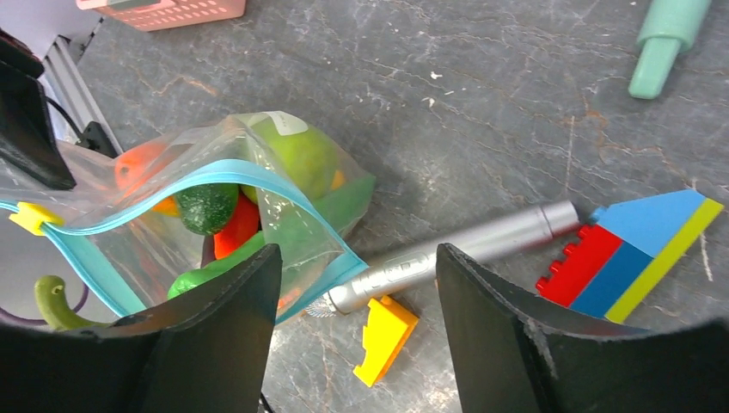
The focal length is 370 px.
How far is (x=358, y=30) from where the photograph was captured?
38.0cm

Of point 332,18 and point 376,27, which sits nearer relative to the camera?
point 376,27

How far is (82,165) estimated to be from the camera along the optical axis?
0.687 feet

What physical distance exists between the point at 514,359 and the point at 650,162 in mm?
270

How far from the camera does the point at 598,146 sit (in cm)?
28.0

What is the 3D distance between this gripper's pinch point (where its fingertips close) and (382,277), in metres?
0.161

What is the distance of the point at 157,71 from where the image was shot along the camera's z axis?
511 millimetres

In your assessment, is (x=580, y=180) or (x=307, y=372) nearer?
(x=580, y=180)

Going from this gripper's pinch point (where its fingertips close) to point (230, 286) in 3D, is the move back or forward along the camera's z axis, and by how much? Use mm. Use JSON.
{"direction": "back", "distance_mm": 53}

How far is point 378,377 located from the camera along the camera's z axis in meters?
0.314

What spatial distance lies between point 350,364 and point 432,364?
8.0 cm

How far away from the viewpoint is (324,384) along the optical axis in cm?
36.1

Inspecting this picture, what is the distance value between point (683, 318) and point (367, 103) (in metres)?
0.302

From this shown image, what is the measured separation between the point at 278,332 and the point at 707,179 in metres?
0.383

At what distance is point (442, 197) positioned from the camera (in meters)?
0.328

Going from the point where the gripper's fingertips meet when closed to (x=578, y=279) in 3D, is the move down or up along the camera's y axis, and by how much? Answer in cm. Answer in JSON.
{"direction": "down", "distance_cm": 3.2}

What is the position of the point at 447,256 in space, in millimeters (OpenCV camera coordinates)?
(30, 17, 130)

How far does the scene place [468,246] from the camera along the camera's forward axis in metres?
0.289

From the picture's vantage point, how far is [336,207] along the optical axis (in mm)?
250

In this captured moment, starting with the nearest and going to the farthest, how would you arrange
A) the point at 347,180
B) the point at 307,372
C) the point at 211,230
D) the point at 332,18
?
the point at 211,230 < the point at 347,180 < the point at 307,372 < the point at 332,18

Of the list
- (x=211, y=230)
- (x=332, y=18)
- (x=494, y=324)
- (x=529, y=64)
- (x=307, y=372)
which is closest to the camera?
(x=494, y=324)

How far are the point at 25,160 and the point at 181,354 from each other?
17.9cm

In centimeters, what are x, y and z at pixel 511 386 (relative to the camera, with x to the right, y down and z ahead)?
(3.0, 3.7, 7.5)

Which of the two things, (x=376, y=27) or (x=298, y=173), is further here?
(x=376, y=27)

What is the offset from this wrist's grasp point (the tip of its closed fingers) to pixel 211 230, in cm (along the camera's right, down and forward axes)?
(-8.3, -0.4, 5.6)

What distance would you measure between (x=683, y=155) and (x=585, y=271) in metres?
0.109

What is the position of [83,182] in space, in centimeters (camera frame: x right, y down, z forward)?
(-14.9, -1.3, 19.7)
